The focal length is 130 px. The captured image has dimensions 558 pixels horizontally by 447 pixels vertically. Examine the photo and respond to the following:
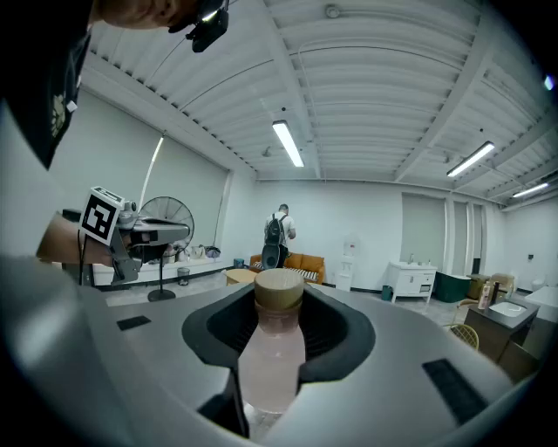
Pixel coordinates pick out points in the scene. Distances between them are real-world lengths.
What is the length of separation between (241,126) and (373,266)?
400.0 cm

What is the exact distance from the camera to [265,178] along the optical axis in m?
3.924

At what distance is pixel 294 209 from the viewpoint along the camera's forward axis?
3572mm

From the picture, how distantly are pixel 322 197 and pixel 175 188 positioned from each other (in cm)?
332.2

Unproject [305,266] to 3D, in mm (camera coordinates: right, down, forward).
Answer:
(635, 1127, 3075)

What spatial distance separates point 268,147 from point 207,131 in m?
1.324

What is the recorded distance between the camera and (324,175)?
10.468 feet

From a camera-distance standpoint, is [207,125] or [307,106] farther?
[207,125]

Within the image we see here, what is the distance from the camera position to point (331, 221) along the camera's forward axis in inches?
124.28

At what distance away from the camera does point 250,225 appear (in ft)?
13.159

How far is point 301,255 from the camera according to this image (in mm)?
3196

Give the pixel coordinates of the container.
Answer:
(270,367)

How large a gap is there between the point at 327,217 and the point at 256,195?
7.286 ft

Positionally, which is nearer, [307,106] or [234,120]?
[307,106]

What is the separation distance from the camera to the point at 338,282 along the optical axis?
2.567m

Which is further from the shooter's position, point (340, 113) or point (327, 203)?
point (327, 203)

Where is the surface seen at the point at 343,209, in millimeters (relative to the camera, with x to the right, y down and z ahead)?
(1597, -272, 3083)

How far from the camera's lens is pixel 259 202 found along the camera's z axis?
401.6 centimetres
